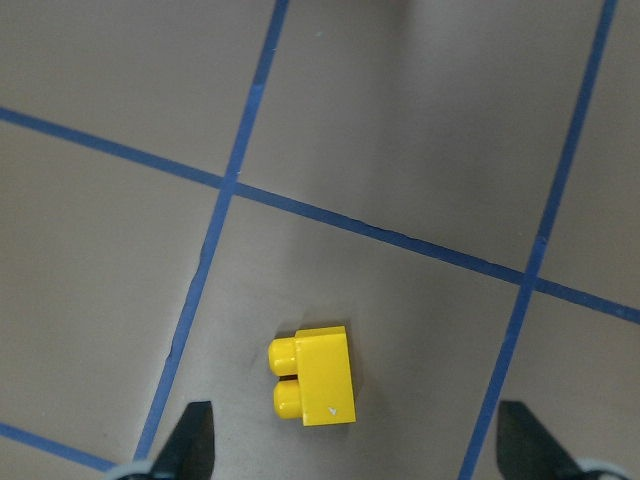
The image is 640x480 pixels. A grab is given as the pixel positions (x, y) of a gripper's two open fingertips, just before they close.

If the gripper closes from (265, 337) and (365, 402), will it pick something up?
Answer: Yes

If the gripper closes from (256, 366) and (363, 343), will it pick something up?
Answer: Yes

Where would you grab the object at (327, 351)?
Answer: [[258, 377], [364, 366]]

